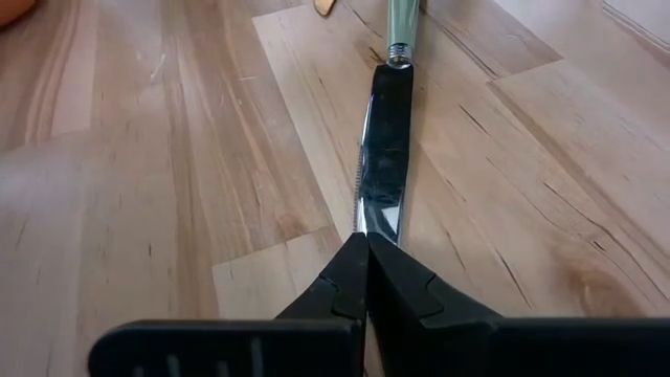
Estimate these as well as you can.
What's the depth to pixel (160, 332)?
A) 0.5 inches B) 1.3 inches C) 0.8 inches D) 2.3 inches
B
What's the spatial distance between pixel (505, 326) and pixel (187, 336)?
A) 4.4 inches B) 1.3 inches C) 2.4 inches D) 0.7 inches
B
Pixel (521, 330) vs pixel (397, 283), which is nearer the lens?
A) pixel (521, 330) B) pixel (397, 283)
A
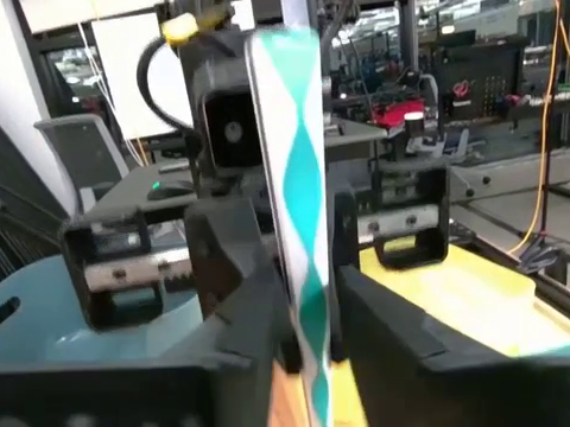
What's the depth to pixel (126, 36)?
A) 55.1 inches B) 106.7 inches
B
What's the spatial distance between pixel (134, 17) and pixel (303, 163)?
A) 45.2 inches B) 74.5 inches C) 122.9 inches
C
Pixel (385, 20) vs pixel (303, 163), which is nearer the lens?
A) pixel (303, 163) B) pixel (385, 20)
A
